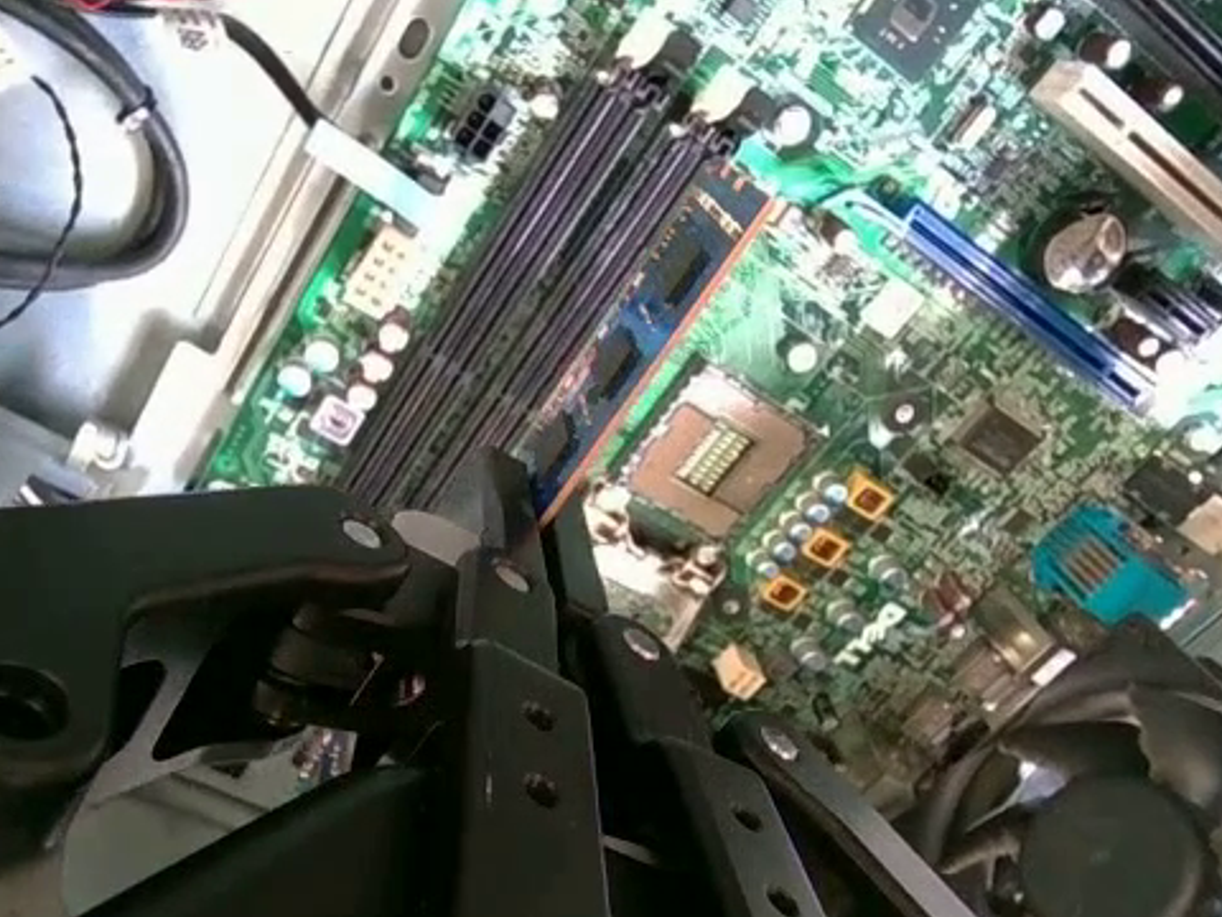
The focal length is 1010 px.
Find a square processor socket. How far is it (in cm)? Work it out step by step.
Position in the image: (721, 447)
Endpoints: (678, 515), (756, 399)
Size in the image = sqrt((756 - 678)**2 + (515 - 399)**2) = 140 px
Actual size ~ 3.9 cm
Depth = focal length * actual size / size in the image = 1010 * 3.9 / 140 = 28.1 cm
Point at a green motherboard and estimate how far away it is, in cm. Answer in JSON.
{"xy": [910, 457], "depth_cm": 28.4}
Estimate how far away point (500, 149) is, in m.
0.235
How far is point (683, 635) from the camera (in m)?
0.312
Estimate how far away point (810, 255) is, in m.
0.254
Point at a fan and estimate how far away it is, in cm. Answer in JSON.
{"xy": [1134, 854], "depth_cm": 22.9}
